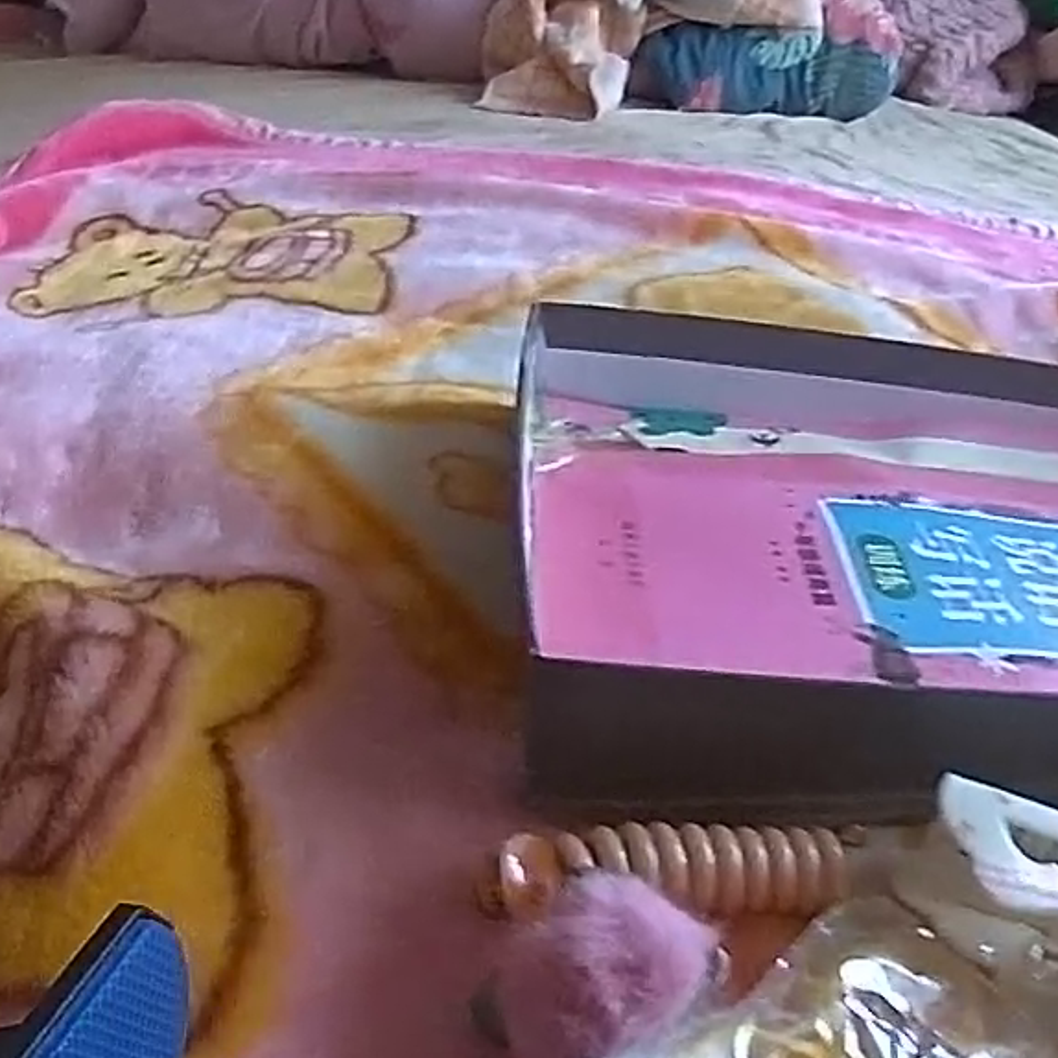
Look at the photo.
**Measuring x from the photo's centre, increasing to the right, is the beaded coil's horizontal error positive or negative? Return JSON.**
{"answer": "positive"}

**Would taping a card over the left half of the image leave the beaded coil mostly uncovered? Return JSON.**
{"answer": "yes"}

